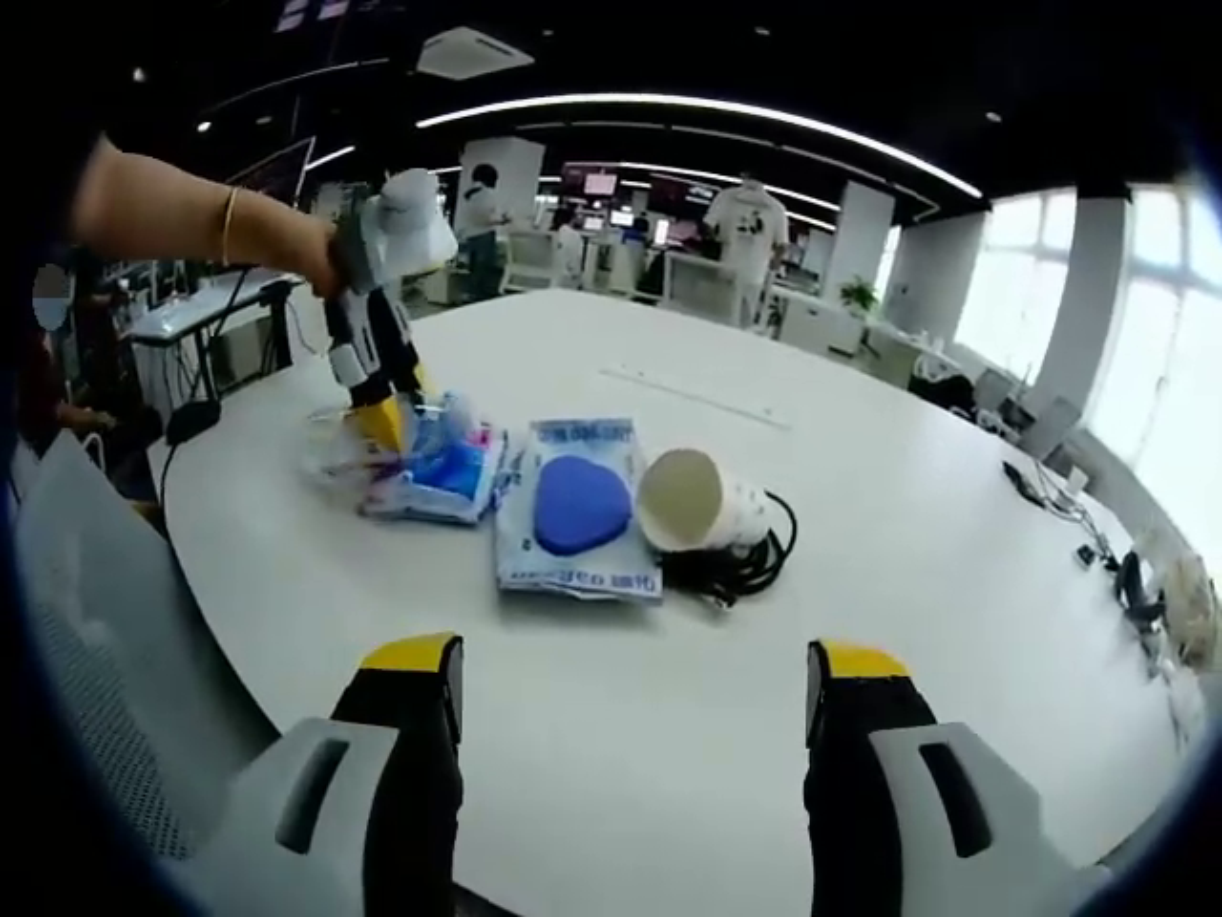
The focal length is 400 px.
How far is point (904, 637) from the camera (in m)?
0.246
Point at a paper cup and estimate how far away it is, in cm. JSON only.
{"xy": [694, 507], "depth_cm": 25.0}
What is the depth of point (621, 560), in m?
0.266
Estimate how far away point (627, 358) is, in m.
0.660
